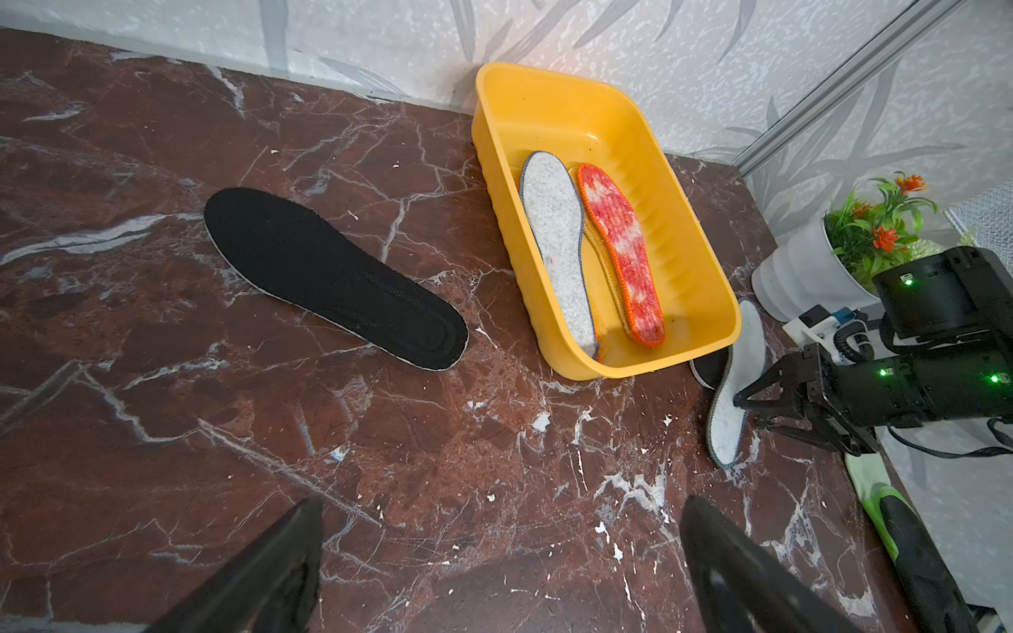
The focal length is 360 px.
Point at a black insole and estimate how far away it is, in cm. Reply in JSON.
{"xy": [279, 245], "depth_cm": 29.6}
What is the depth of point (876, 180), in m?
0.433
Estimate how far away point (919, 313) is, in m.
0.298
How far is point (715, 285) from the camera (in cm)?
41.6
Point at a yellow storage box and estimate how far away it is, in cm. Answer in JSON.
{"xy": [564, 115], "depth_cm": 48.3}
